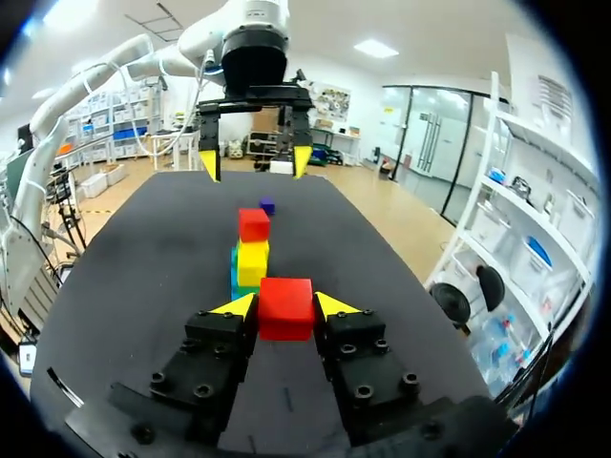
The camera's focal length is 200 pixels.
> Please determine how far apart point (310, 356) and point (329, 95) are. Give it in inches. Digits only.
187.6
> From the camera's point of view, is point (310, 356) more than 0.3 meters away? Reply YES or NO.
NO
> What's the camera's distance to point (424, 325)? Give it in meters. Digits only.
0.240
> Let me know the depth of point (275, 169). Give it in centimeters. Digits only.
248.7
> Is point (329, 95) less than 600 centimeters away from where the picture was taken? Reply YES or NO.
YES
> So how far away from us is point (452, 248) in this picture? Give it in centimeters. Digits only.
112.0
